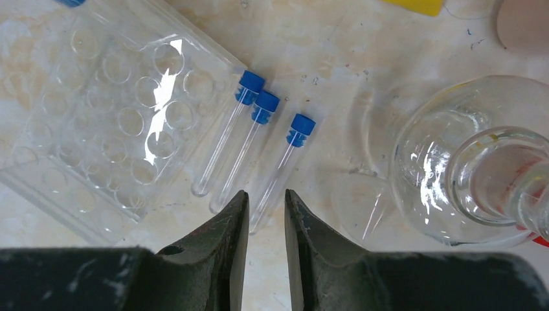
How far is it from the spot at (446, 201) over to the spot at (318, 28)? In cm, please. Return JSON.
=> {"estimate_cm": 10.8}
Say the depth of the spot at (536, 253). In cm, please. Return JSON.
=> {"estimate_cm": 17.5}
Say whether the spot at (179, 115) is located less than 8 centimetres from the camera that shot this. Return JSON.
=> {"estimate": false}
